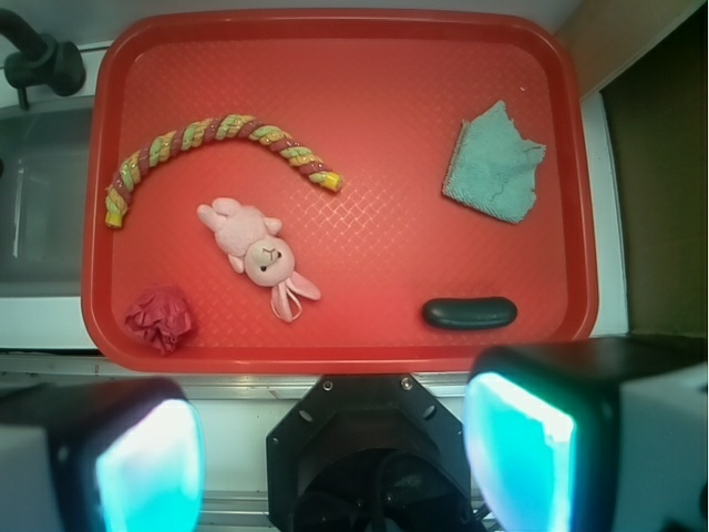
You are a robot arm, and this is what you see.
[request] Let me know the depth of the surface at (276, 55). Measure in inches.
[reply] 12.3
[request] Find the depth of the surface at (286, 309). Measure in inches.
[reply] 11.3
[request] Give the depth of the surface at (214, 33) relative to the camera. Measure in inches.
[reply] 12.1
[request] Find out if the surface at (82, 369) is farther than 20 inches from the camera
Return a boolean.
[reply] False
[request] What's the length of the vector from the surface at (28, 344) to the surface at (214, 33)? Measure in inches.
[reply] 12.4
[request] Distance of the surface at (28, 344) from the lens? Measure in inches.
[reply] 11.7
[request] Give me the range from the camera to the surface at (67, 142). Measure in inches.
[reply] 12.3
[request] Work out how far the surface at (589, 149) is from the camera's viewpoint. Measure in inches.
[reply] 12.2
